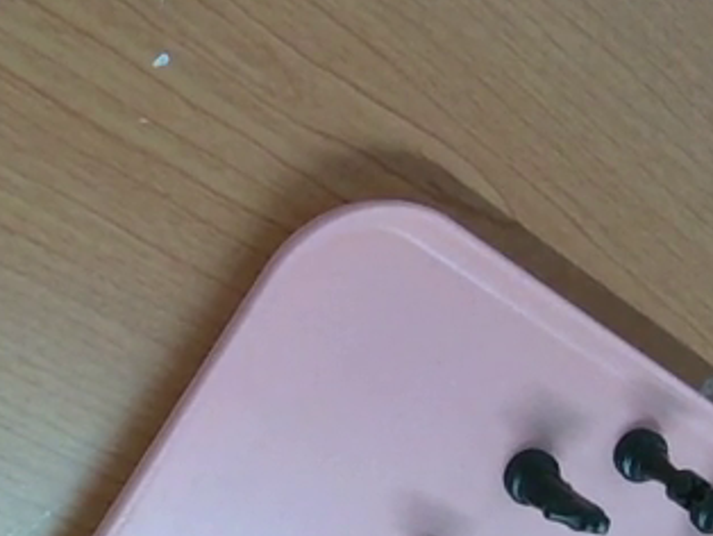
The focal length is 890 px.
Can you tell me whether pixel (48, 303) or pixel (571, 353) is closer to the camera?

pixel (48, 303)

how far away is pixel (332, 409) from the camera in this shot
[m] Round it.

0.25

Can you estimate how far pixel (300, 398) is from pixel (332, 409)? [m] Round it.

0.01

depth from camera for pixel (10, 391)
[m] Round it.

0.21

Where along the depth axis is pixel (300, 398), counting from the camera? [m] Round it.

0.24

Determine whether pixel (60, 407) is positioned at a distance of less than 0.5 m from the camera.

yes

